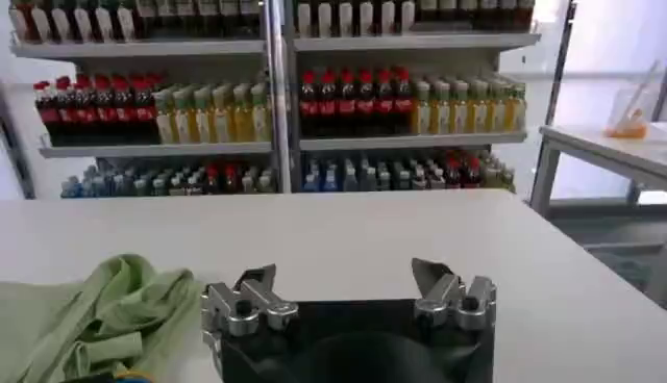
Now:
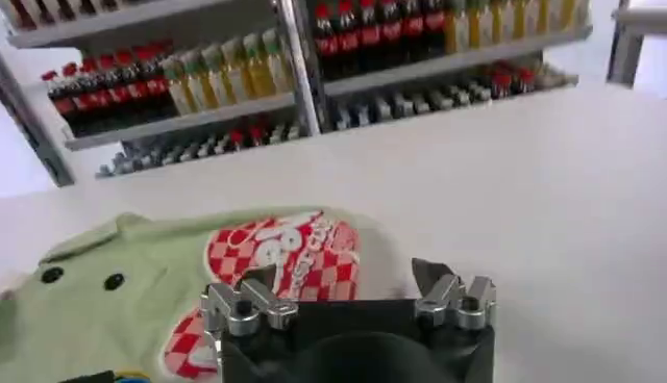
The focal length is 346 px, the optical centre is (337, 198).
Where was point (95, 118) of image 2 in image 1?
[77, 131]
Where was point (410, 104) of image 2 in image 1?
[373, 170]
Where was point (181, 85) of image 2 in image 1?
[169, 117]
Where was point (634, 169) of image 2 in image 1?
[497, 262]
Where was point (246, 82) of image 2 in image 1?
[230, 126]
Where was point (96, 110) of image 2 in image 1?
[80, 125]
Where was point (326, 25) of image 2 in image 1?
[309, 90]
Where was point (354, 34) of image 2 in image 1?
[333, 103]
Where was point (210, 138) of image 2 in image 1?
[185, 168]
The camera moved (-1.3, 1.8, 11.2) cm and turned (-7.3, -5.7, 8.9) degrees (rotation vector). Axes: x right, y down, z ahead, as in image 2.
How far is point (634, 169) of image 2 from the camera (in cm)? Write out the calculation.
Match in image 1: (497, 262)
Lens distortion: small
Corrected for the turn = (497, 262) rotated by (7.3, 5.7, -8.9) degrees = (544, 190)
Parallax in x = 544 − 634 = -90 px
Pixels from centre = 544 − 337 = 207 px
Depth = (focal length × move right − pixels from centre × move ahead) ÷ parallax = (346 × (-1.3) − 207 × 11.2) ÷ (-90) = (-449.8 − 2318.4) ÷ (-90) = -2768.2 ÷ (-90) = 30.8 cm
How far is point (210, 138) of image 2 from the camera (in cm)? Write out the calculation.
Match in image 1: (185, 168)
Lens distortion: small
Corrected for the turn = (185, 168) rotated by (7.3, 5.7, -8.9) degrees = (216, 146)
Parallax in y = 146 − 138 = 8 px, too small to triangulate
Estimated depth ≈ 143.5 cm
